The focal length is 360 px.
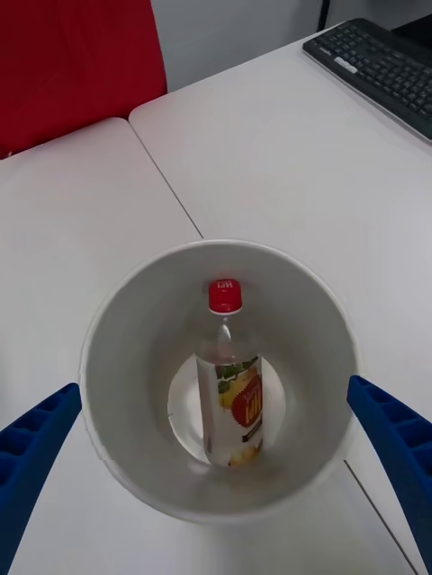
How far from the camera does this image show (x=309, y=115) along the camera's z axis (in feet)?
2.206

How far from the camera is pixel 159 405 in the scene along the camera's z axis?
1.380ft

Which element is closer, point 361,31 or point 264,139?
point 264,139

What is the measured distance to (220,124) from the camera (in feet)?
2.215

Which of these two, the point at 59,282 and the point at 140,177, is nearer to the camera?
the point at 59,282

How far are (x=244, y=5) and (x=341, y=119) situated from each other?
0.910 metres

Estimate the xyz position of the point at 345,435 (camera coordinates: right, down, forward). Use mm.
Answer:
(89, 98, 236)

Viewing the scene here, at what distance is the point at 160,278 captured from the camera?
0.319m

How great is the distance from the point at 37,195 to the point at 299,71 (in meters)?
0.583

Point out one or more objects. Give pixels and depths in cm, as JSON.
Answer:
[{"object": "keyboard", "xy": [382, 73], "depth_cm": 69.1}, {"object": "gray bin", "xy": [118, 359], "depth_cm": 31.8}, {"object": "bottle", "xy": [229, 395], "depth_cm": 34.5}, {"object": "red chair", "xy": [73, 63], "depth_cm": 58.4}]

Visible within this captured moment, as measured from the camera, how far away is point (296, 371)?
0.408m

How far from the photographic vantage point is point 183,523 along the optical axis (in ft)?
1.338

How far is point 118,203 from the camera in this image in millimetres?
608

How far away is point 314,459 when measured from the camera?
261mm

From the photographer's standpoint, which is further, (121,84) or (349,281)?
(121,84)

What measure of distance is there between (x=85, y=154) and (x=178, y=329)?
1.450ft

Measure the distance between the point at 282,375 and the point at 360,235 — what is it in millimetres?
261

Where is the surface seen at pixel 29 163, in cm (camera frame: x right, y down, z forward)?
(-34.3, -23.8, 65.8)
